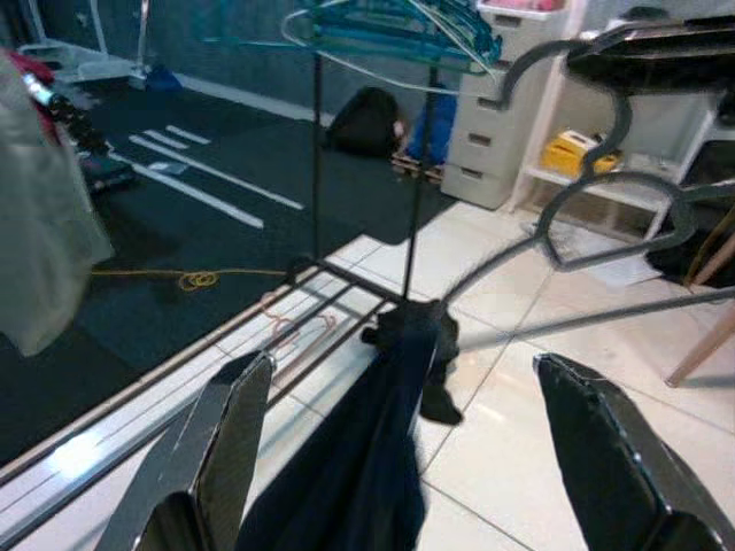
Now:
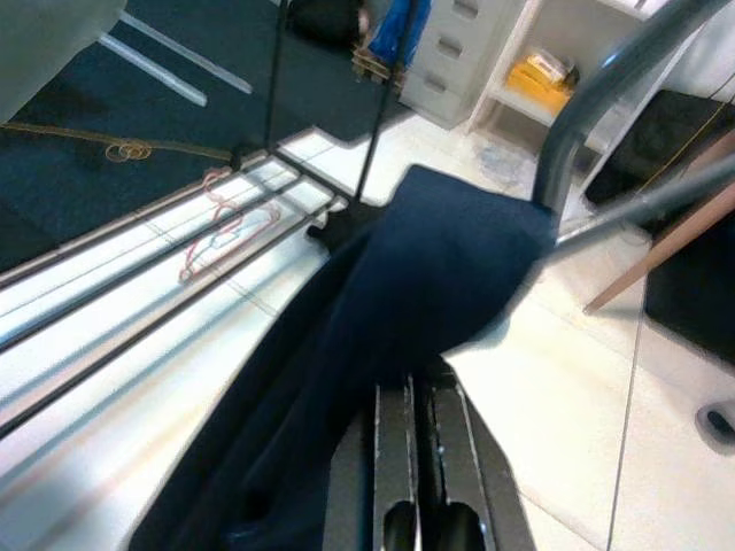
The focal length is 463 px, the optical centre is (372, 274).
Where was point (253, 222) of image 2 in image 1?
[310, 331]
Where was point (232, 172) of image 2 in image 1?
[288, 288]
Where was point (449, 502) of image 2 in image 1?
on the gripper
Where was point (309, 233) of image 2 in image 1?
[363, 336]
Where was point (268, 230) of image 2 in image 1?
[325, 337]
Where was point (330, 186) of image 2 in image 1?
[377, 289]
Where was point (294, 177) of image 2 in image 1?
[344, 284]
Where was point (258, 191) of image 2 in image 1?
[313, 300]
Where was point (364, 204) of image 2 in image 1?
[412, 302]
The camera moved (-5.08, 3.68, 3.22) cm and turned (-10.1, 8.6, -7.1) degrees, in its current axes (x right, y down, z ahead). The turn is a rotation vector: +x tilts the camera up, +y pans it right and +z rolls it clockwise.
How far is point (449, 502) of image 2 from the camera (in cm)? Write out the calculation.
Same point in image 1: it moves with the camera, so can't triangulate
Depth ≈ 6.5 cm
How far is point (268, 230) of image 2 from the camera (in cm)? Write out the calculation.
Same point in image 1: (325, 337)
Lens distortion: small
With the camera's turn undone = (325, 337) rotated by (10.1, -8.6, 7.1) degrees = (251, 245)
Parallax in x = 251 - 268 = -17 px
Pixels from centre = 251 - 372 = -121 px
Depth = (focal length · move right - pixels from centre · move ahead) / parallax = (463 · (-5.08) - (-121) · 3.22) / (-17) = (-2352.04 - (-389.62)) / (-17) = -1962.42 / (-17) = 115.4 cm
